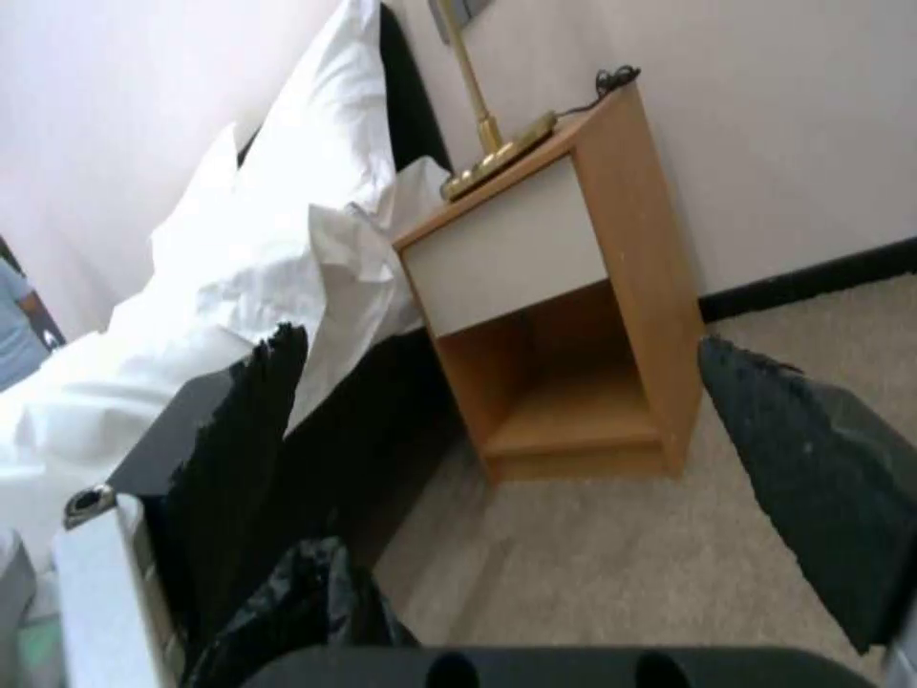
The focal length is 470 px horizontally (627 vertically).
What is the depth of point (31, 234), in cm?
244.4
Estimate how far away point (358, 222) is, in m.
0.810
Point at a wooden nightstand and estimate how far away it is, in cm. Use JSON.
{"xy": [552, 280], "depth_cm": 72.3}
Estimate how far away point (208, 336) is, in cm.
62.9
